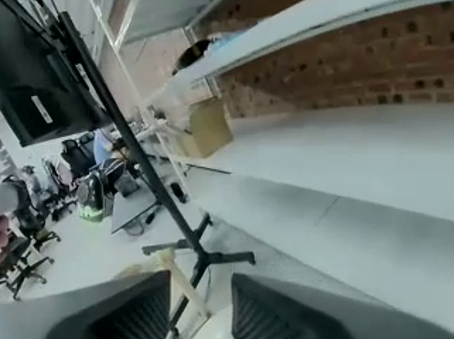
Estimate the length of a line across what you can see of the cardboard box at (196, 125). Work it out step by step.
True size ~ 26.3 cm
Opposite edges: (191, 106), (206, 156)
Size in pixels = sqrt((206 - 191)**2 + (156 - 106)**2) = 52 px
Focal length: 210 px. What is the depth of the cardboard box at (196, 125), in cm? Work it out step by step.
Distance from the camera = focal length * true size / size in pixels = 210 * 26.3 / 52 = 106.2 cm
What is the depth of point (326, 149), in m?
0.671
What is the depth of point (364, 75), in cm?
78.8
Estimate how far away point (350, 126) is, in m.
0.731
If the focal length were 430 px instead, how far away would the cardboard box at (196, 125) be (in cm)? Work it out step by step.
Distance from the camera = focal length * true size / size in pixels = 430 * 26.3 / 52 = 217.5 cm
